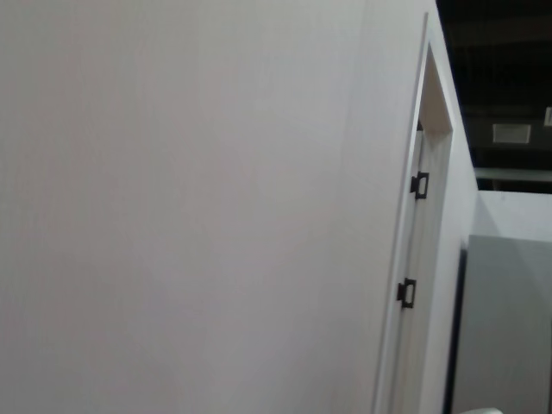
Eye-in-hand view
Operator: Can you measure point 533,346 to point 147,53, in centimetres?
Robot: 272.5 centimetres
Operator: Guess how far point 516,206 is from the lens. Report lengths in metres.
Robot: I'd estimate 2.960 metres.
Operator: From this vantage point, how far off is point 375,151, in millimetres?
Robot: About 1176 millimetres from the camera.
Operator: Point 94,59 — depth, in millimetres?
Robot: About 419 millimetres from the camera.
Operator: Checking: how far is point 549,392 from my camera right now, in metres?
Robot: I'd say 2.586 metres.
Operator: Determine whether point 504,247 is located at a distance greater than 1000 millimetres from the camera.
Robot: Yes.
